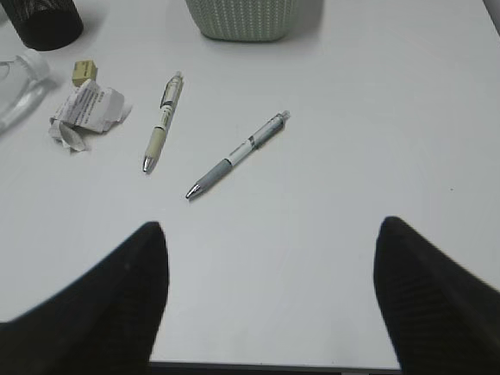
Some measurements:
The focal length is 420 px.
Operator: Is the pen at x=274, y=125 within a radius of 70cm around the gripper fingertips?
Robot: Yes
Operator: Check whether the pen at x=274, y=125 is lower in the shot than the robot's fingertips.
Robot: No
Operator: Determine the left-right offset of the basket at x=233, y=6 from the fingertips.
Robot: Left by 3.8cm
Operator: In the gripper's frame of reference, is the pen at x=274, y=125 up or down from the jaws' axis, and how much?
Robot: Down by 7.2cm
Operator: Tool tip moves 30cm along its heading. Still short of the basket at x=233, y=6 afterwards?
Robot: Yes
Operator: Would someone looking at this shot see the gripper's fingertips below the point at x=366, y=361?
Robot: No
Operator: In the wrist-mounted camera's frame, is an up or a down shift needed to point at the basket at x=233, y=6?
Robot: Up
